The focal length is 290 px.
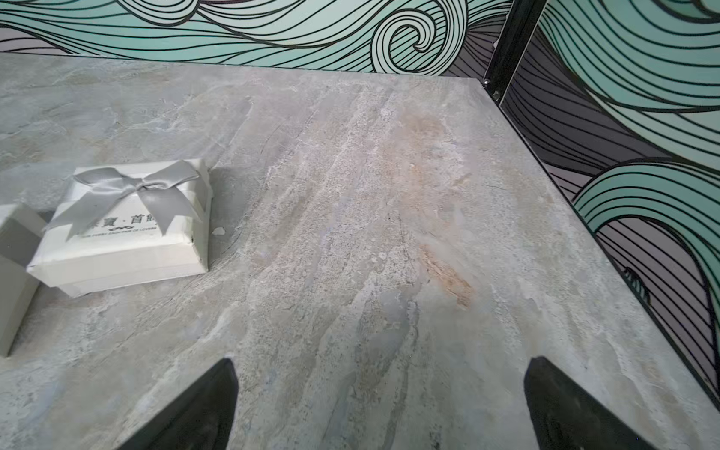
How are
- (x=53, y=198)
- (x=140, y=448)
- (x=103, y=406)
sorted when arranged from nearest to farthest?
(x=140, y=448) → (x=103, y=406) → (x=53, y=198)

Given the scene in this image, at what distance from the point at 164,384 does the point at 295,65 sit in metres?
0.396

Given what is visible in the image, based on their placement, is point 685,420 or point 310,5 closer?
point 685,420

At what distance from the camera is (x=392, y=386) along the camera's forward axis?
169mm

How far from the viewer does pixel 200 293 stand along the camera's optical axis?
18.8 cm

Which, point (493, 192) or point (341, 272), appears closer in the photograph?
point (341, 272)

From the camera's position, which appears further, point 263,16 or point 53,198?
point 263,16

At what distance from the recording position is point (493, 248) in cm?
24.0

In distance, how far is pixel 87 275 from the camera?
0.574 ft

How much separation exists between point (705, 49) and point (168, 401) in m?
0.428

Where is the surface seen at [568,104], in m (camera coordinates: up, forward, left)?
(0.136, 0.329, -0.252)

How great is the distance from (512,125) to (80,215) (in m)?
0.426

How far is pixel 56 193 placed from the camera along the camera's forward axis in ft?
0.722

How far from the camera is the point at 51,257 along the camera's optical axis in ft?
0.532

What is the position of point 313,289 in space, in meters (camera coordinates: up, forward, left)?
(-0.040, 0.198, 0.030)

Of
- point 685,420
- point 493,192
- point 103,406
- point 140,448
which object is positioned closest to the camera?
point 140,448

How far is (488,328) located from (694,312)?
0.624 ft

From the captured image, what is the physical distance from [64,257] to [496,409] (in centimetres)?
25.1

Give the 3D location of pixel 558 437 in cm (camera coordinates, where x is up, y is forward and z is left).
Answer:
(-5.5, 8.1, -5.6)

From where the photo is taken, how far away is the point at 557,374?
84 millimetres

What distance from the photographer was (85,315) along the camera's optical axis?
6.82 inches

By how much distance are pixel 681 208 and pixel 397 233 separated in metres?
0.244

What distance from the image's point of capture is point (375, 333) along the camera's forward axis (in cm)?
18.6
